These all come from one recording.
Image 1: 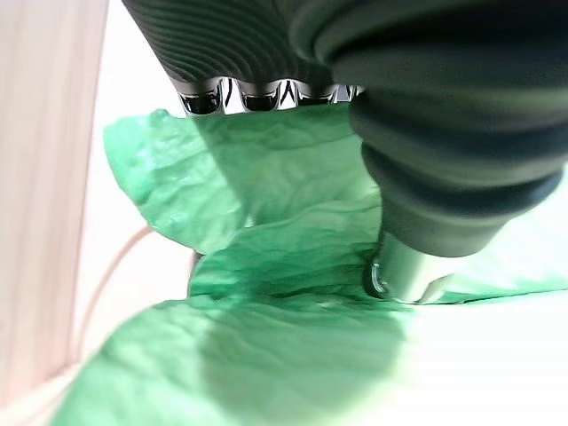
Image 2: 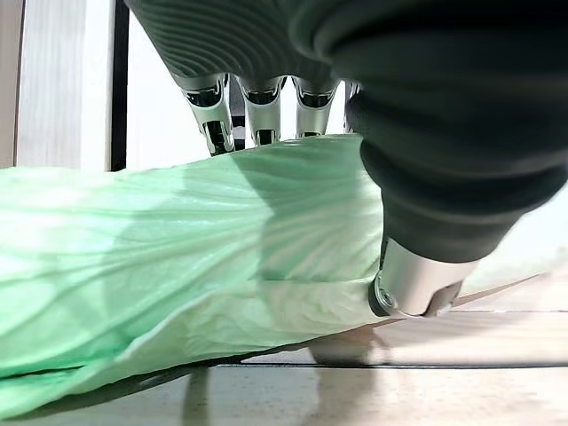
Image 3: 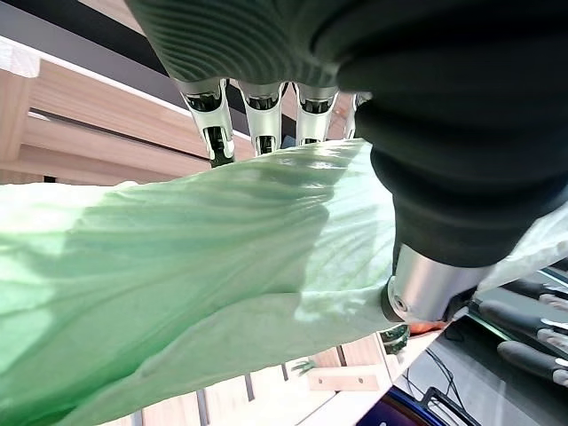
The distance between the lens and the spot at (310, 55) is 60 millimetres.
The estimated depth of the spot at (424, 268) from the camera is 78 millimetres.
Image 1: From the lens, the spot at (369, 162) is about 68 millimetres away.
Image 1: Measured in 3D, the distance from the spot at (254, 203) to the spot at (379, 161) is 59 millimetres.
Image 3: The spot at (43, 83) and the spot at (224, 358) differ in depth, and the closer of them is the spot at (224, 358).
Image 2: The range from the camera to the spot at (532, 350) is 118 millimetres.
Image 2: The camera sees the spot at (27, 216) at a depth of 116 millimetres.
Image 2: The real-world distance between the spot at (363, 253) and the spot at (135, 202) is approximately 96 millimetres.
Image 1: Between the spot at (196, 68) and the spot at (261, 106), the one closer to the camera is the spot at (196, 68).
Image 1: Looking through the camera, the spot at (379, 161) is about 65 millimetres away.
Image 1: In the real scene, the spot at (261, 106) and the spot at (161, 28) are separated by 56 millimetres, point to point.
